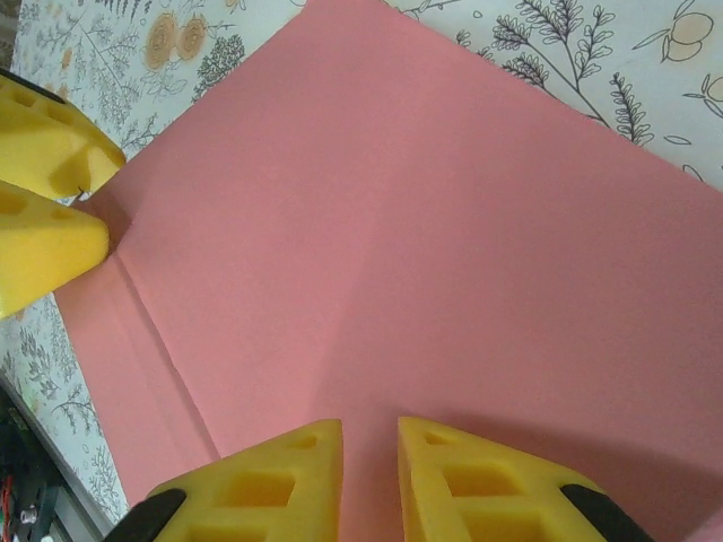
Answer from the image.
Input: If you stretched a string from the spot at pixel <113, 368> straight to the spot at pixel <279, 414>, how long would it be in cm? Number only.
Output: 6.1
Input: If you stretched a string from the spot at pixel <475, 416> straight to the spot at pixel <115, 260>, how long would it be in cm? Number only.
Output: 12.9
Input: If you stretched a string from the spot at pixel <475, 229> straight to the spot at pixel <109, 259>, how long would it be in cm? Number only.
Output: 12.5
